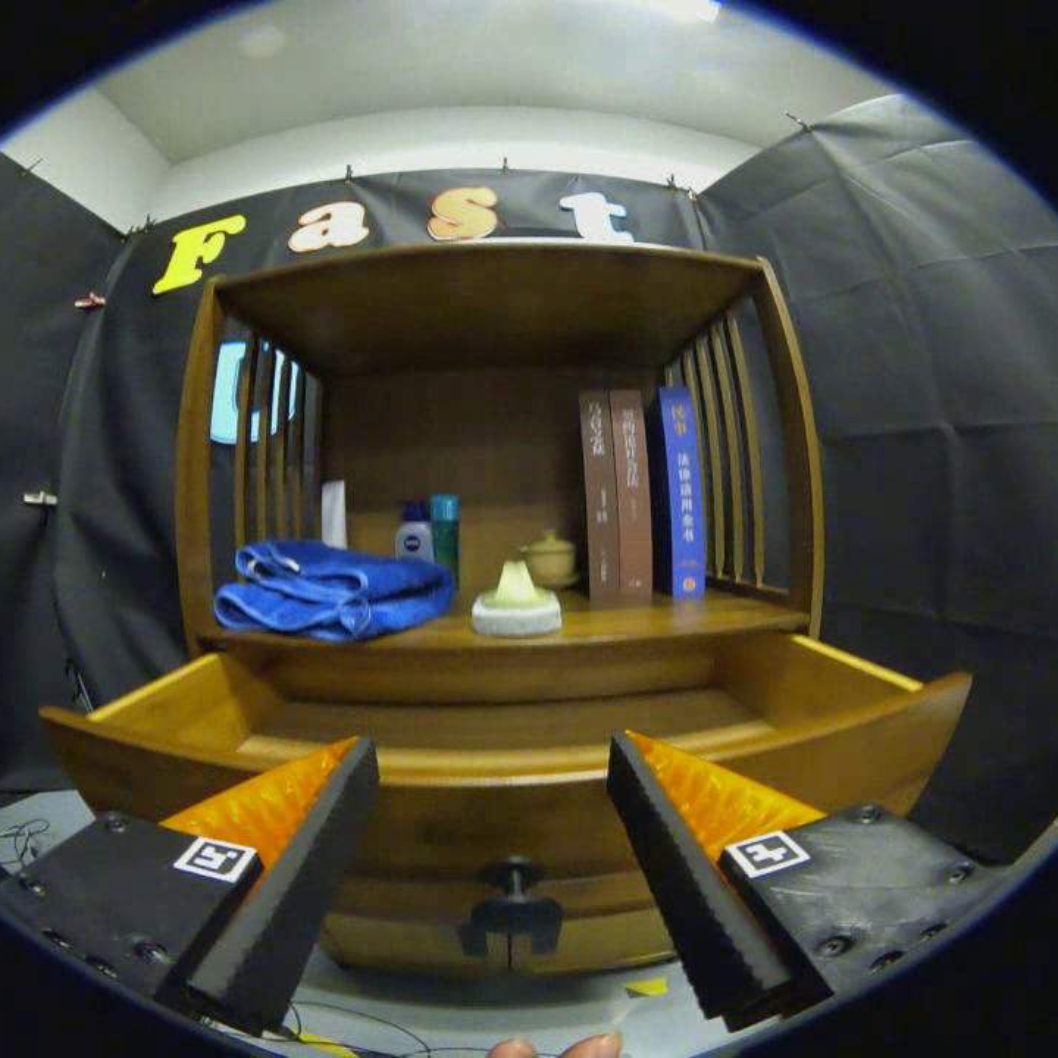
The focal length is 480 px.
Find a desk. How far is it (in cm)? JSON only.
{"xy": [634, 623], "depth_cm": 39.2}
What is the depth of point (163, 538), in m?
0.99
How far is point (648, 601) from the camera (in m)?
0.49
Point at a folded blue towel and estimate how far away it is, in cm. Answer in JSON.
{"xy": [331, 589], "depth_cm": 38.7}
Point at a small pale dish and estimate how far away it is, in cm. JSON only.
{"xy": [515, 606], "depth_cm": 38.1}
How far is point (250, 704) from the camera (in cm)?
38.4
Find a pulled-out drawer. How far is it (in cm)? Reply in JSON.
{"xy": [507, 742], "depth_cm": 37.6}
